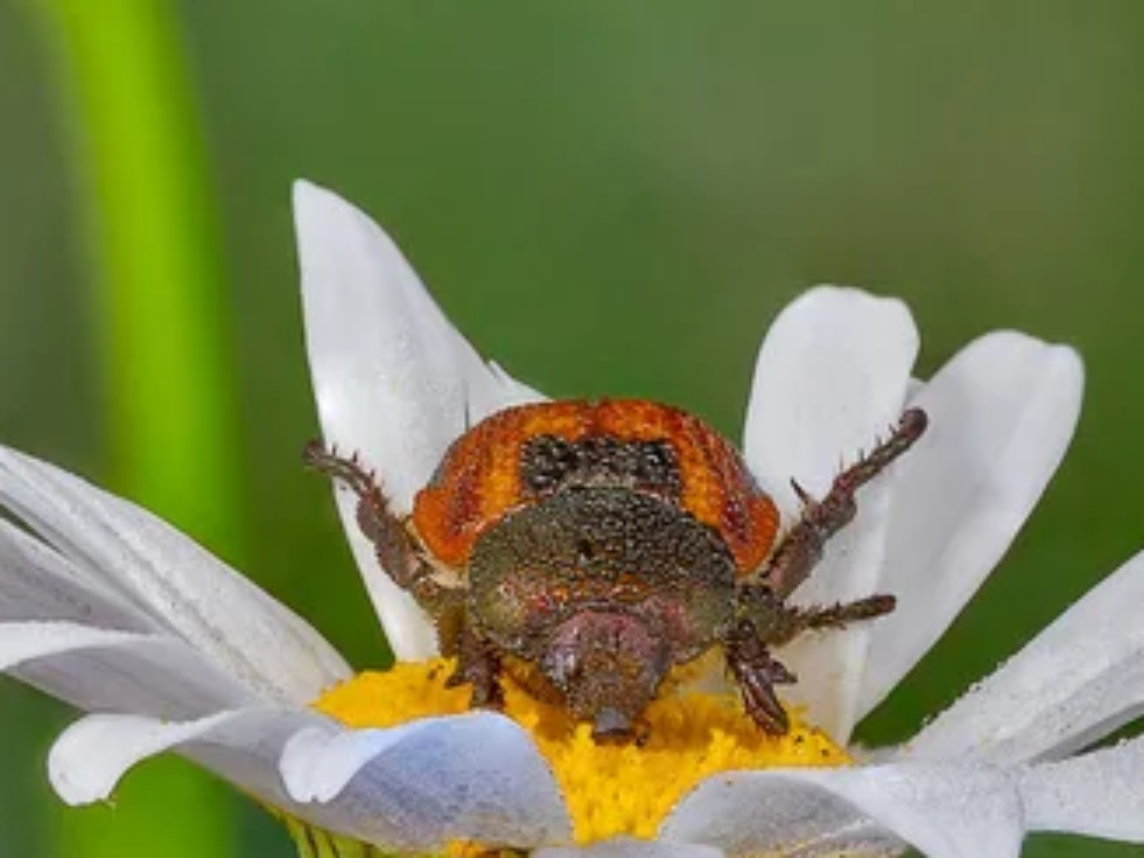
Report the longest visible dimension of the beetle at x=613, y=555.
Approximately 1.1 centimeters.
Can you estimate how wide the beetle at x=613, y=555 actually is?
Approximately 0.7 centimeters.
